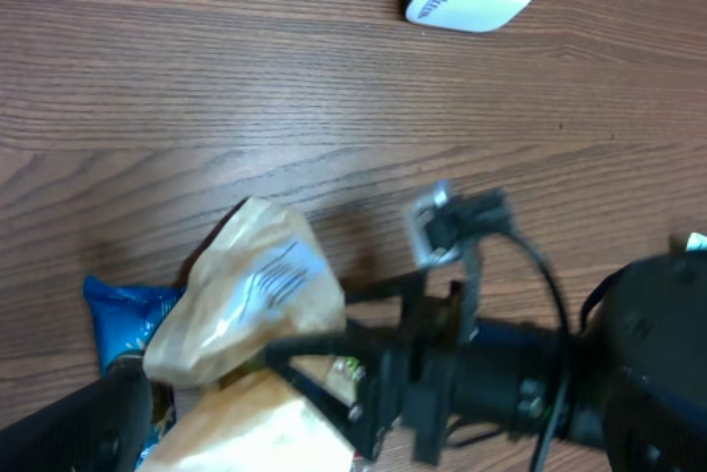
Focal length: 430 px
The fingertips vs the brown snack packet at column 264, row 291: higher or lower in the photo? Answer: Lower.
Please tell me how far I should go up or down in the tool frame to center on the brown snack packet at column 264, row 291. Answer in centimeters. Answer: Down by 7 centimeters.
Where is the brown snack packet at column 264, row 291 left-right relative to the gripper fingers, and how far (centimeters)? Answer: Left by 6 centimeters.
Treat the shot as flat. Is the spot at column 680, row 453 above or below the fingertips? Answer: Below.
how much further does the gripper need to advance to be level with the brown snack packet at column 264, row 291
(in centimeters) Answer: 14 centimeters.
